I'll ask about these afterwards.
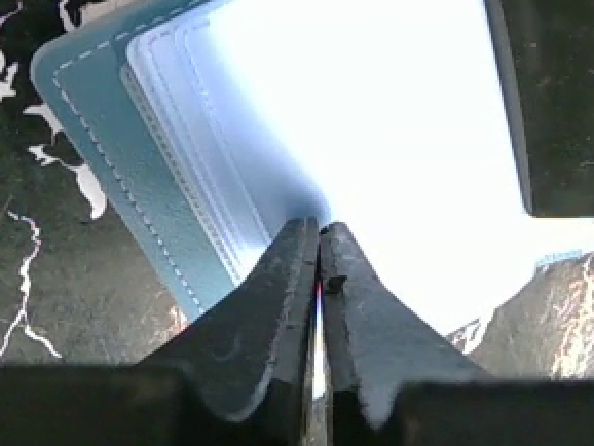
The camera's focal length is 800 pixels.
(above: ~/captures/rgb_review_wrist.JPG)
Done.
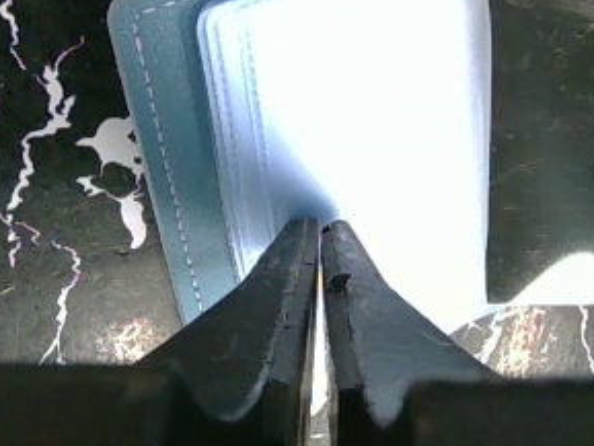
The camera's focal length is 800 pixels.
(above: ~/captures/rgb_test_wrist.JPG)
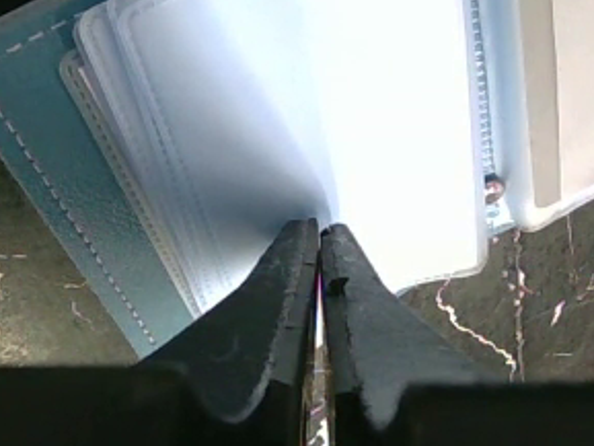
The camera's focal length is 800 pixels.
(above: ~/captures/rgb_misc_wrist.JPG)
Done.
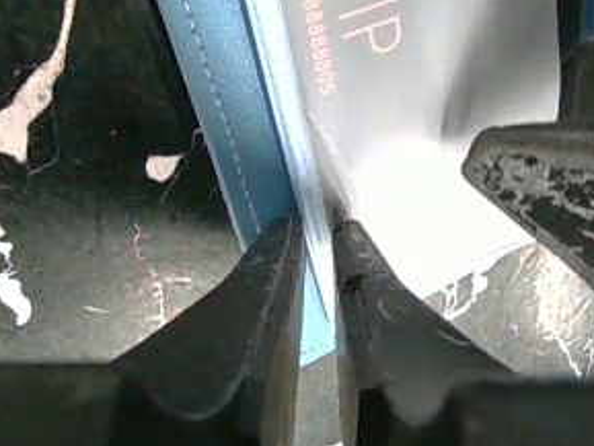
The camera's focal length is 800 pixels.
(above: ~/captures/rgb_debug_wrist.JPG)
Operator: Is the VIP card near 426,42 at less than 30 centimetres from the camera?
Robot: Yes.
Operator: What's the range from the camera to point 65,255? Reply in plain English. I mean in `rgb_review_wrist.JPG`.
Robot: The estimated depth of point 65,255 from the camera is 14.6 centimetres.
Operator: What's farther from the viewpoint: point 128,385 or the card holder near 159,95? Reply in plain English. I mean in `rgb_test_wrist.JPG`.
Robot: As for point 128,385 and the card holder near 159,95, the farther away is the card holder near 159,95.
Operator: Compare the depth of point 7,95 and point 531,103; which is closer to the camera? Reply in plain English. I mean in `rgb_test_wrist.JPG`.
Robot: In the comparison between point 7,95 and point 531,103, the closer to the camera is point 7,95.
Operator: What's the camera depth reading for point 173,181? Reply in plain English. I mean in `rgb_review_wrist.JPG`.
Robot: Seen from the camera, point 173,181 lies at a depth of 13.7 centimetres.
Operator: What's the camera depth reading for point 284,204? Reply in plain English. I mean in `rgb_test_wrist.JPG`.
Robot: The depth at point 284,204 is 14.3 centimetres.
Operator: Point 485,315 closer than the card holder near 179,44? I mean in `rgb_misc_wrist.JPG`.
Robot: No.
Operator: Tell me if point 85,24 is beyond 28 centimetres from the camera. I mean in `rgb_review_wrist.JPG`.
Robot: No.
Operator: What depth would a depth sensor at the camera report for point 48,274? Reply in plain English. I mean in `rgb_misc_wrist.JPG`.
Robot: The distance between the lens and point 48,274 is 13.6 centimetres.
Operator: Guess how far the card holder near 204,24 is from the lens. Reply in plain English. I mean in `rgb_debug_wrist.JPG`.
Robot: In camera coordinates, the card holder near 204,24 has a depth of 12.2 centimetres.
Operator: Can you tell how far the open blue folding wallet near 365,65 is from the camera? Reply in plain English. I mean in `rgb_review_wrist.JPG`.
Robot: The open blue folding wallet near 365,65 appears at a camera distance of 13.7 centimetres.
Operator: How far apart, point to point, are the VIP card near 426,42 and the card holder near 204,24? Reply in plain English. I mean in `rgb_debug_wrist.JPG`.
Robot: Measured point to point, the VIP card near 426,42 and the card holder near 204,24 are 3.9 centimetres apart.
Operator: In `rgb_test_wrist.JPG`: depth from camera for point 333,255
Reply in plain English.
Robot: From the lens, point 333,255 is about 12.3 centimetres away.
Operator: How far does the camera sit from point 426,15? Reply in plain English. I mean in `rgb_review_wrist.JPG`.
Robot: The camera sees point 426,15 at a depth of 13.7 centimetres.
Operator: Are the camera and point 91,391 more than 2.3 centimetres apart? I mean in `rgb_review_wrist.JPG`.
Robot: Yes.
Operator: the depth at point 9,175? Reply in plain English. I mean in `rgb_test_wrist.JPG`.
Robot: Relative to the camera, point 9,175 sits at a depth of 12.9 centimetres.
